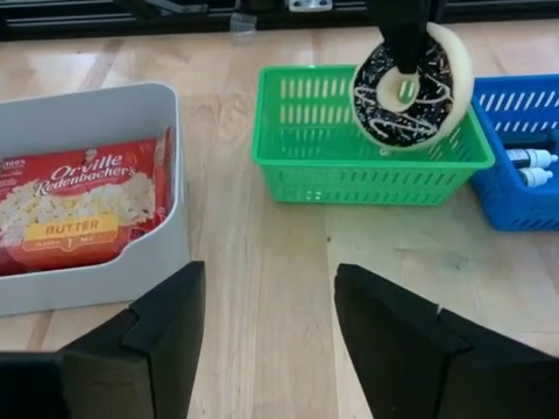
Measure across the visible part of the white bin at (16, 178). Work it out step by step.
Physical span ≈ 15.4 cm
Edge pixels: (7, 103), (32, 311)
Span in the image = √((32 - 7)² + (311 - 103)²) = 209 px
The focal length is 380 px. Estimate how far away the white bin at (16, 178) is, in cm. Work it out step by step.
Depth = focal length × physical span / span in the image = 380 × 15.4 / 209 = 28.0 cm
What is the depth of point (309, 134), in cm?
33.4
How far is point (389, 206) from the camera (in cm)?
28.5
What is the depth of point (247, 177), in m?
0.317
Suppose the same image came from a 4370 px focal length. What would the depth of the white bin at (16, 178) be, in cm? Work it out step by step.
Depth = focal length × physical span / span in the image = 4370 × 15.4 / 209 = 322.0 cm
